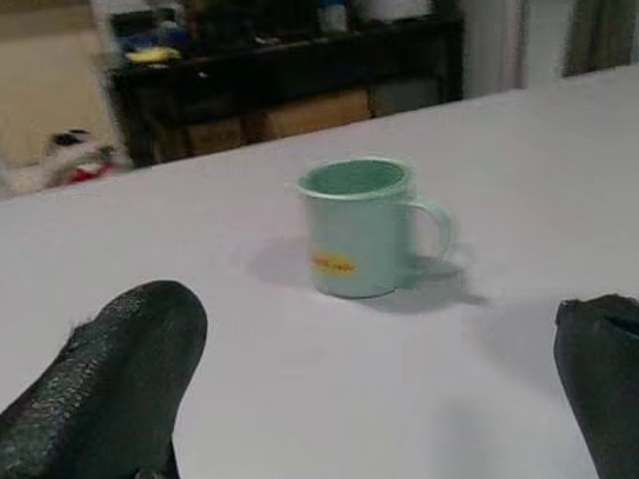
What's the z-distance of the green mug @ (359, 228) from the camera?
0.340 m
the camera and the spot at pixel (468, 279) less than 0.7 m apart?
yes
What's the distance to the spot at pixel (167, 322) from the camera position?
0.083 m
